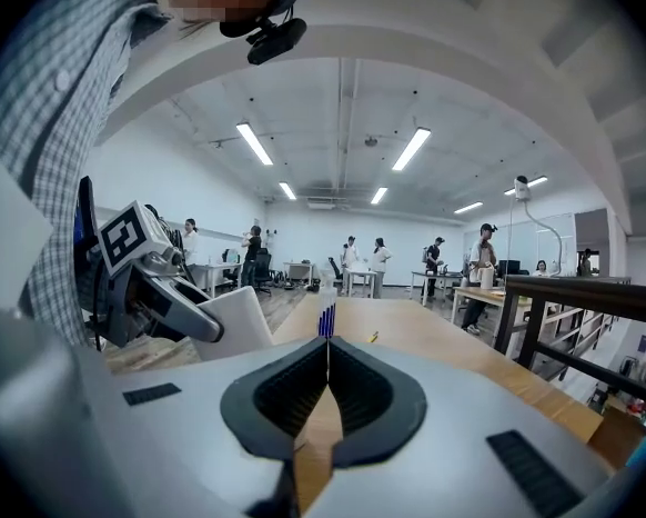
Input: Tell which is farther away: the spray bottle seen at [324, 312] or the tissue pack seen at [244, 322].
Output: The spray bottle.
Input: How far is the yellow stick seen at [372, 338] located from the spray bottle seen at [324, 312]?
Output: 0.7 feet.
Input: Measure the spot at pixel [475, 185] to the tissue pack seen at [244, 322], straight line.
Output: 20.4 feet.
Input: How far off is the spot at pixel [404, 176] from the spot at pixel [432, 147]?
Output: 4.4 feet.
Input: in the picture how much farther away the spot at pixel [327, 232] is than the spot at pixel [313, 102]
Output: 11.6 feet.
Input: Quick one: depth of the yellow stick seen at [372, 338]?
Output: 1.8 feet.
Input: Work out how far the spot at pixel [433, 212] is from the camera's viewpoint.
Output: 16.9 feet.
